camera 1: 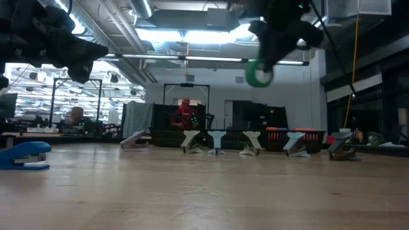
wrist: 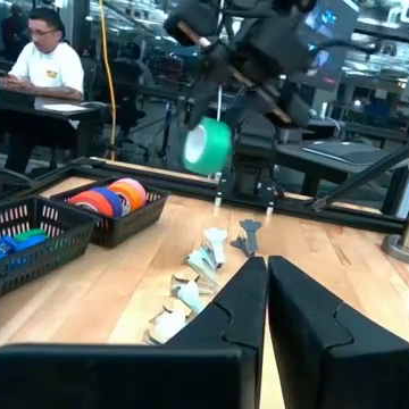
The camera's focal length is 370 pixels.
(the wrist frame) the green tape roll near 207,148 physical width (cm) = 5.3
